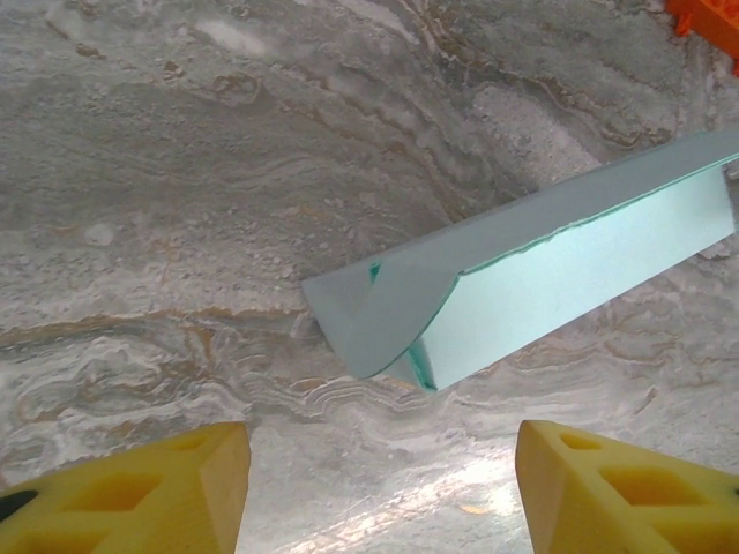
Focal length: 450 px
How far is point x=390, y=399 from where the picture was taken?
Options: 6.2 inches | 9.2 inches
9.2 inches
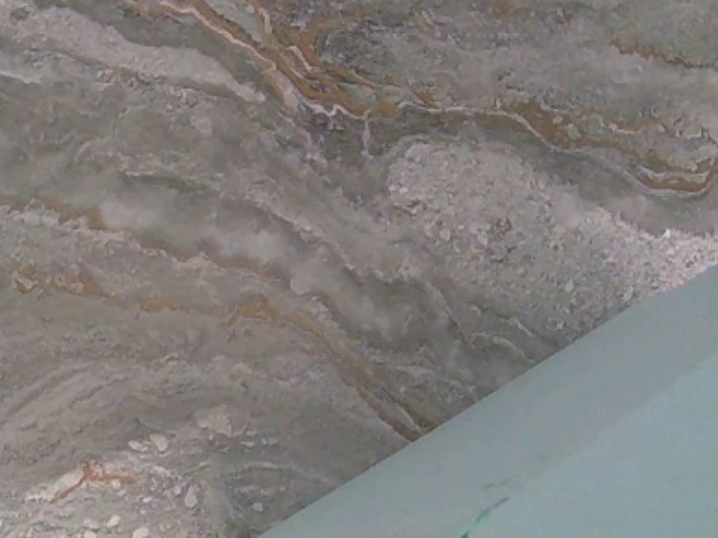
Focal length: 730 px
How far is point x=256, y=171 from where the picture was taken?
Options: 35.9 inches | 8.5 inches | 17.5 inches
8.5 inches
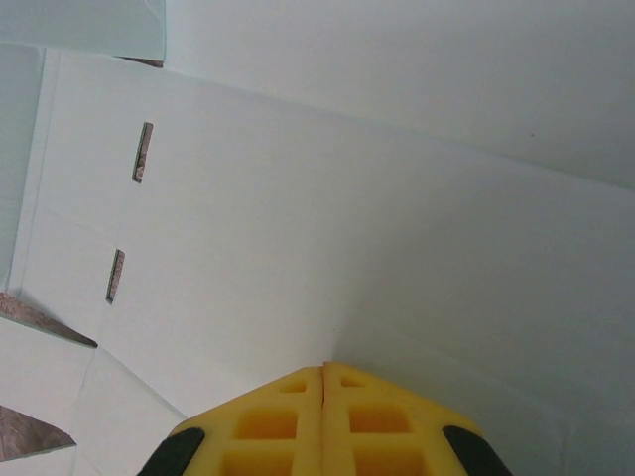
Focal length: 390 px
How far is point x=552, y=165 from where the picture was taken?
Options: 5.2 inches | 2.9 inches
2.9 inches
